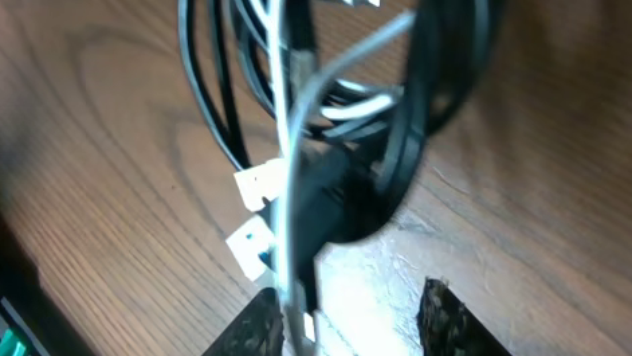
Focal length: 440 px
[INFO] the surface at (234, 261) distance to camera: 25.3 cm
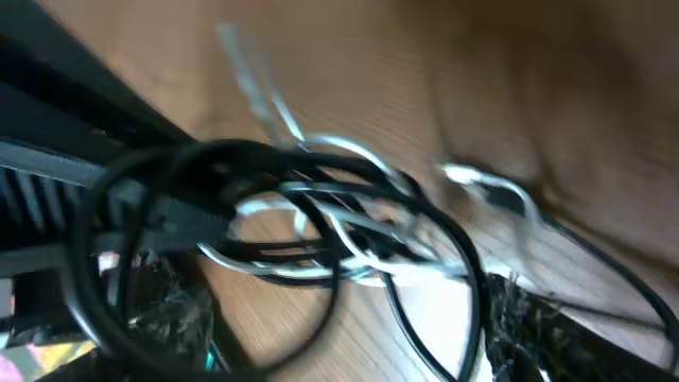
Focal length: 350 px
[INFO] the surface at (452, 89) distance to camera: 19.9 cm
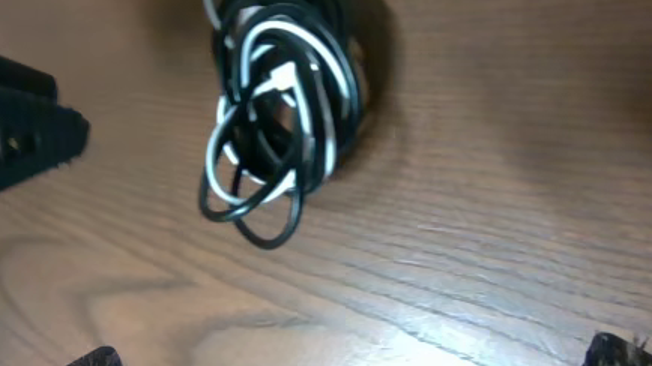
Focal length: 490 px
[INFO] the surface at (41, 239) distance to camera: 34.7 cm
